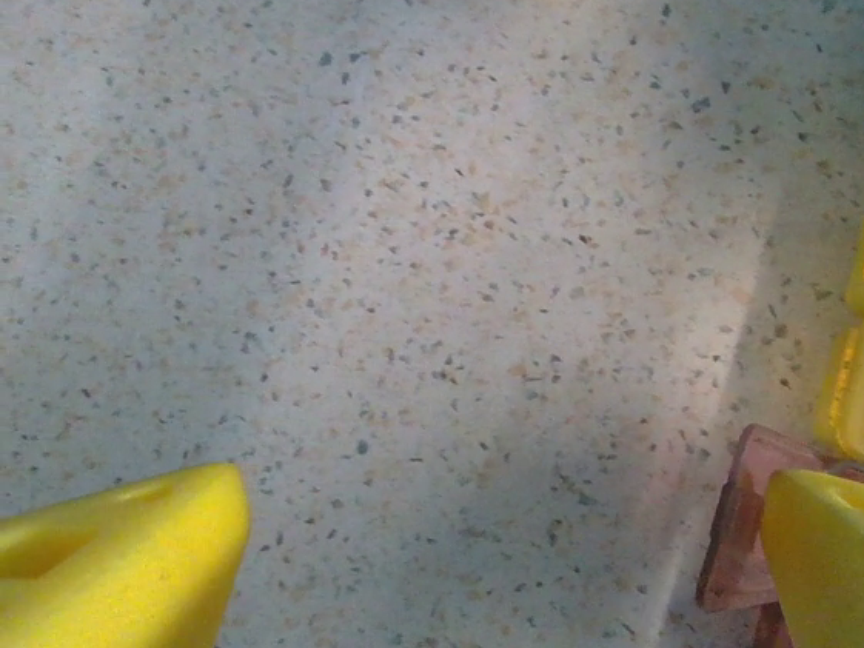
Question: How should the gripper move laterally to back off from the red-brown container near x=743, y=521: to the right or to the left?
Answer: left

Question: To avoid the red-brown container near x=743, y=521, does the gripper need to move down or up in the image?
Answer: up

